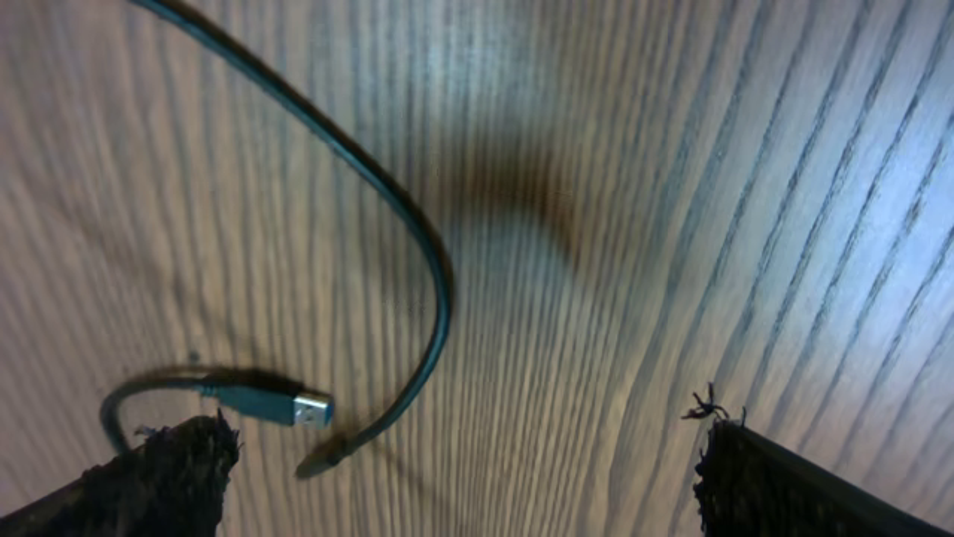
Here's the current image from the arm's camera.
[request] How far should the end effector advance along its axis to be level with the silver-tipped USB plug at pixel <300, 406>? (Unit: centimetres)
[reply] It's 6.6 centimetres.
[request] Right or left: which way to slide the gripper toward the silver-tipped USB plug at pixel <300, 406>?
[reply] Hmm, left.
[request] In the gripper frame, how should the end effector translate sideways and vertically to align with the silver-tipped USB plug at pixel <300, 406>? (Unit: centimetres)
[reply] It's 6.3 centimetres left and 4.8 centimetres down in the gripper's frame.
